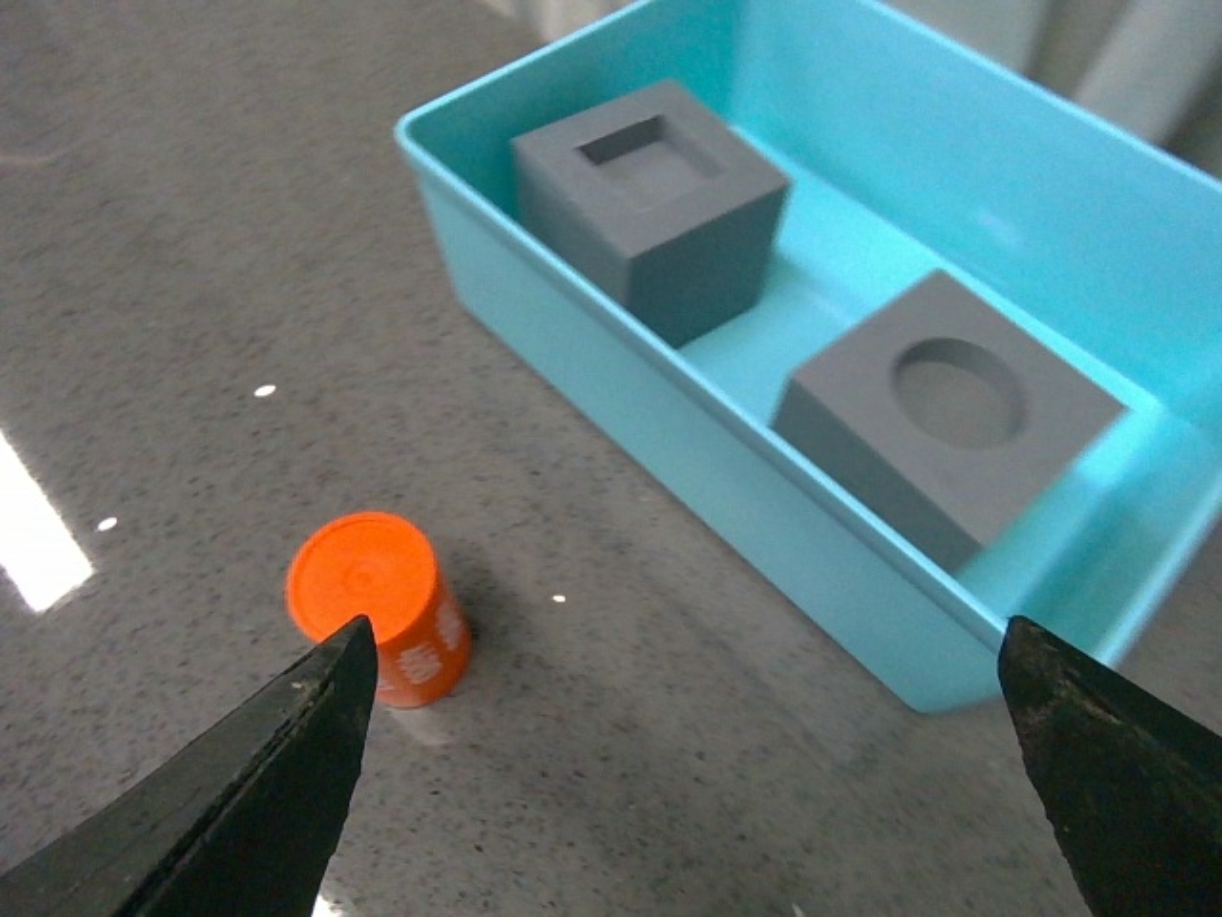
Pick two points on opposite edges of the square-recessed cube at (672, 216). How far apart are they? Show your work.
Actual size ≈ 12.6 cm
Edge pixels: (562, 120), (759, 292)
Size in the image = √((759 - 562)² + (292 - 120)²) = 262 px
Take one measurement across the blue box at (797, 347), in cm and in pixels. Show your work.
Actual size ≈ 24.8 cm
Edge pixels: (671, 489), (1032, 87)
Size in the image = √((1032 - 671)² + (489 - 87)²) = 540 px
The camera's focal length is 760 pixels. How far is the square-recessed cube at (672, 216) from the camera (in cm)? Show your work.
Distance from the camera = focal length · actual size / size in the image = 760 · 12.6 / 262 = 36.5 cm
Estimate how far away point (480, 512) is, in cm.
33.7
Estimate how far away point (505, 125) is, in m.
0.351
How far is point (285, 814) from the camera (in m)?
0.079
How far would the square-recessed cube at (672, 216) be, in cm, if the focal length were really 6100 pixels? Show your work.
Distance from the camera = focal length · actual size / size in the image = 6100 · 12.6 / 262 = 293.4 cm
